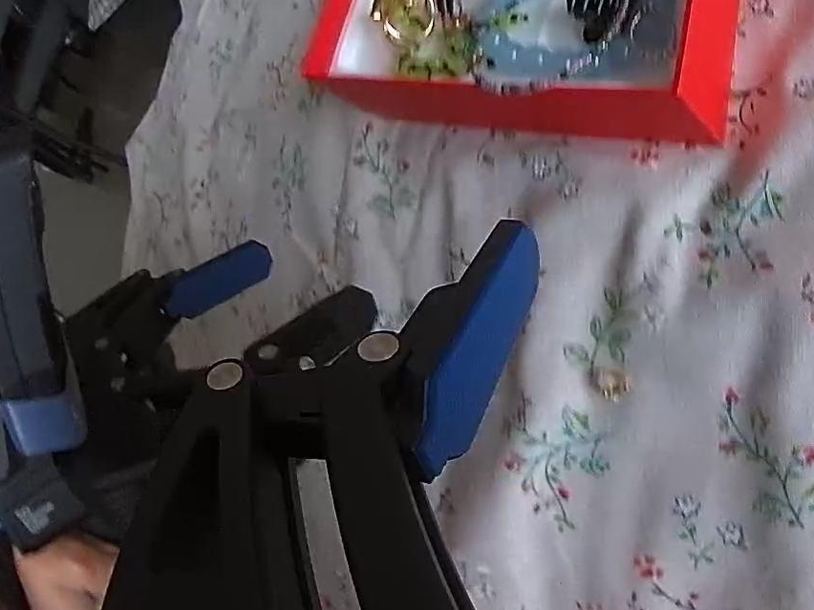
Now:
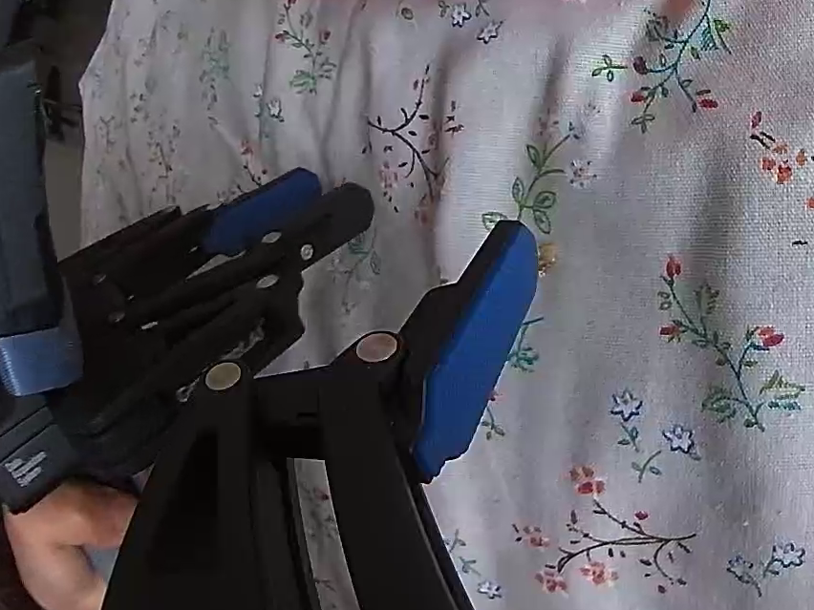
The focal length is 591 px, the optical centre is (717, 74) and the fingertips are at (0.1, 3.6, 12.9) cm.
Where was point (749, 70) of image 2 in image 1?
[800, 237]
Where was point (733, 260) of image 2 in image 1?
[783, 392]
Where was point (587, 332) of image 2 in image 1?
[653, 446]
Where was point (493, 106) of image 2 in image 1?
[573, 254]
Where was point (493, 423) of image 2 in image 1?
[565, 518]
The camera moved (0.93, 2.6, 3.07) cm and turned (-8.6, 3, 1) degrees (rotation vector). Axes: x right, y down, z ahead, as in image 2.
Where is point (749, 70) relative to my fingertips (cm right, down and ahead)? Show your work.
Match in image 1: (800, 237)
Lens distortion: too large to triangulate
Depth ≈ 16.5 cm
Right of the camera = (x - centre x) · depth / focal length = (749 - 717) · 16.5 / 591 = 0.9 cm
Down from the camera = (y - centre y) · depth / focal length = (70 - 74) · 16.5 / 591 = -0.1 cm
Offset = (right, down, depth) - fingertips = (0.9, -0.1, 16.5) - (0.1, 3.6, 12.9) = (0.8, -3.7, 3.6) cm
Between the fingers? no
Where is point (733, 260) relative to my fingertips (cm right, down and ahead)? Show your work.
Match in image 1: (783, 392)
Lens distortion: too large to triangulate
Depth ≈ 15.3 cm
Right of the camera ≈ 0.4 cm
Down from the camera ≈ 5.0 cm
Offset = (right, down, depth) - fingertips = (0.4, 5.0, 15.3) - (0.1, 3.6, 12.9) = (0.3, 1.4, 2.4) cm
Between the fingers? no
